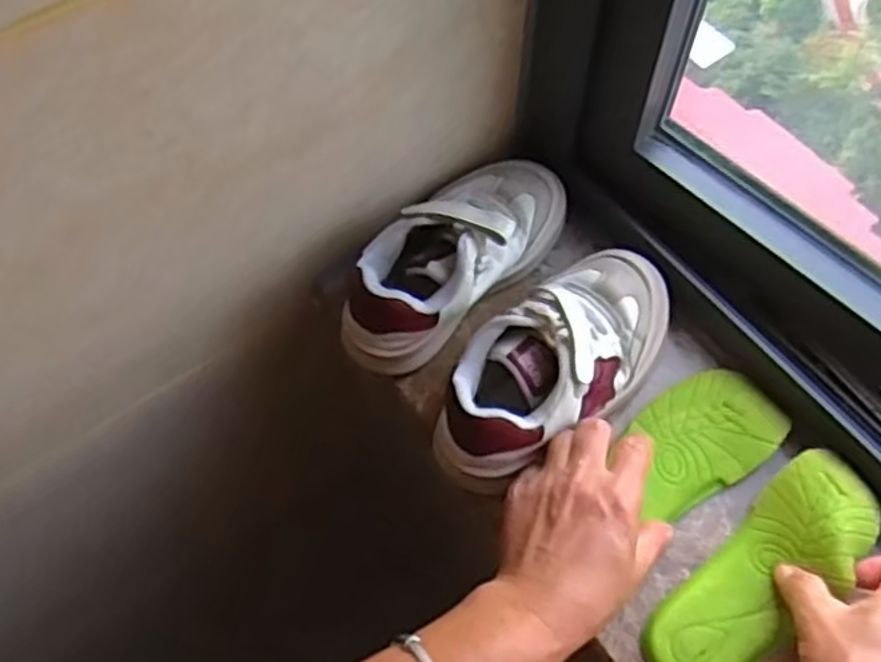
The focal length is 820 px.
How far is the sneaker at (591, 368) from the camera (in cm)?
52.6
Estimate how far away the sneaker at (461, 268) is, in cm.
56.7
